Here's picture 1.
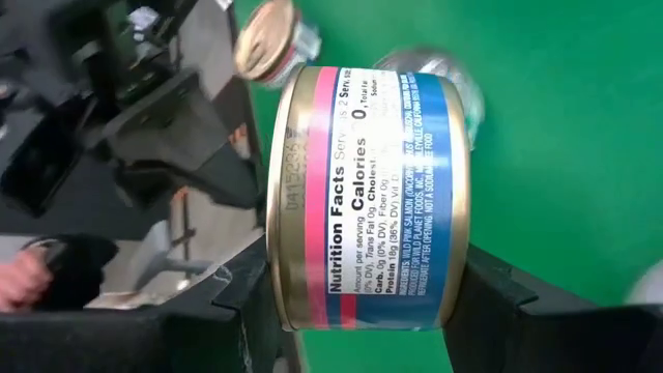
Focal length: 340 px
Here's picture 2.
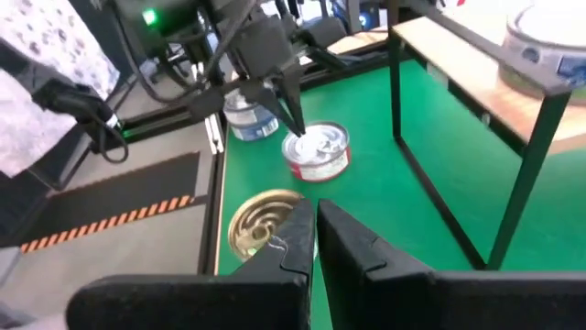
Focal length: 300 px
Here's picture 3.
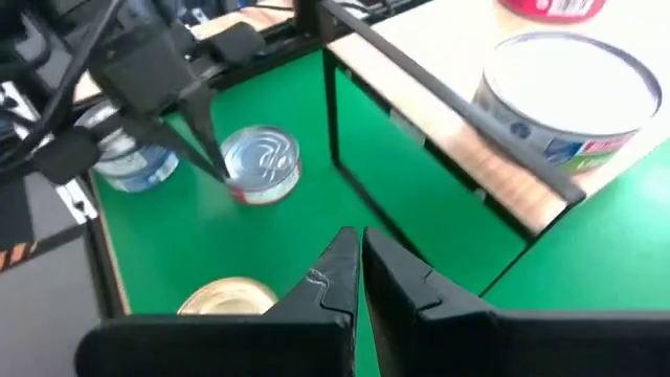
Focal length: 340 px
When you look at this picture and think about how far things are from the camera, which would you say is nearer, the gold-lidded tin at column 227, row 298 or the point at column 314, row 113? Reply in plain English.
Comparing how far the gold-lidded tin at column 227, row 298 and the point at column 314, row 113 are from the camera, the nearer is the gold-lidded tin at column 227, row 298.
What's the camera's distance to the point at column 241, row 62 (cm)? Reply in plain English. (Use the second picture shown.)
The point at column 241, row 62 is at a depth of 25.9 centimeters.
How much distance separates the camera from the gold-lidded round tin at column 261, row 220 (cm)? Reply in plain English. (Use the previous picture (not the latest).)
The depth of the gold-lidded round tin at column 261, row 220 is 29.4 centimeters.
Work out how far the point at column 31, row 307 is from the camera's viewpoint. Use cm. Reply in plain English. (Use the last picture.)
The point at column 31, row 307 is at a depth of 30.6 centimeters.
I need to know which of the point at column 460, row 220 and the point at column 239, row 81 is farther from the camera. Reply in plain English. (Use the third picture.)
Of the point at column 460, row 220 and the point at column 239, row 81, the one with the larger depth is the point at column 239, row 81.
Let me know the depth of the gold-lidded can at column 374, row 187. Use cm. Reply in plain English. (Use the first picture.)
The distance between the lens and the gold-lidded can at column 374, row 187 is 7.3 centimeters.
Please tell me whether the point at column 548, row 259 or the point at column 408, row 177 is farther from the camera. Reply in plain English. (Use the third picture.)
Of the point at column 548, row 259 and the point at column 408, row 177, the one sitting further away is the point at column 408, row 177.
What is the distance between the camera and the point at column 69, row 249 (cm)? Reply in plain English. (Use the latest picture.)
The point at column 69, row 249 lies at roughly 33.9 centimeters from the camera.
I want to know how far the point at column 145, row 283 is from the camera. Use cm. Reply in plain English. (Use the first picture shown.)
From the lens, the point at column 145, row 283 is about 87.3 centimeters away.
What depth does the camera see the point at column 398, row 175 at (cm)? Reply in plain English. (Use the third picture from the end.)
The camera is separated from the point at column 398, row 175 by 7.4 centimeters.
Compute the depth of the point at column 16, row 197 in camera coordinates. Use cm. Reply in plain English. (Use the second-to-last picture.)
The point at column 16, row 197 has a depth from the camera of 180.6 centimeters.
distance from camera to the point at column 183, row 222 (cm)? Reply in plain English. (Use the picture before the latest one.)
The range from the camera to the point at column 183, row 222 is 151.8 centimeters.
